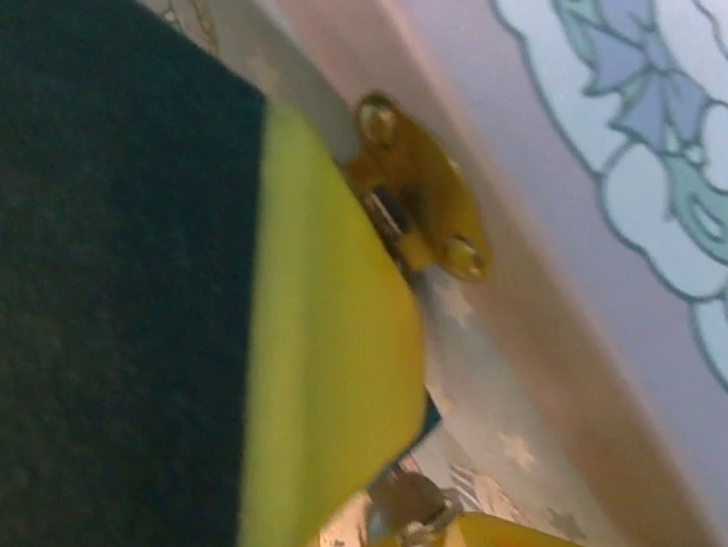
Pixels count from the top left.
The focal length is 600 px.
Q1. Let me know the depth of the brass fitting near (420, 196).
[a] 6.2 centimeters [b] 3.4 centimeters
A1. a

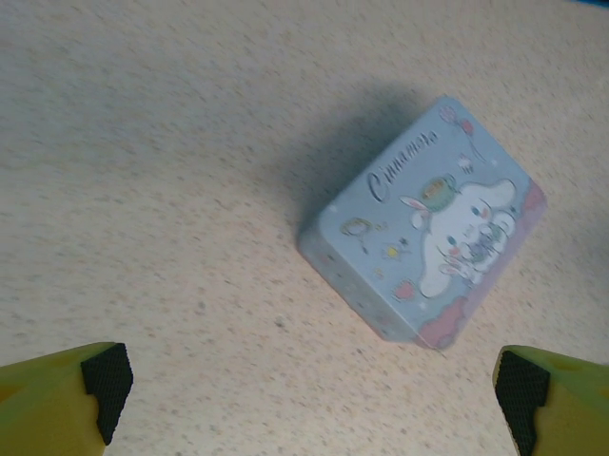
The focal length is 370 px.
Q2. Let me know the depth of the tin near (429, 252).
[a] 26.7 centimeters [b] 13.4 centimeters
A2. a

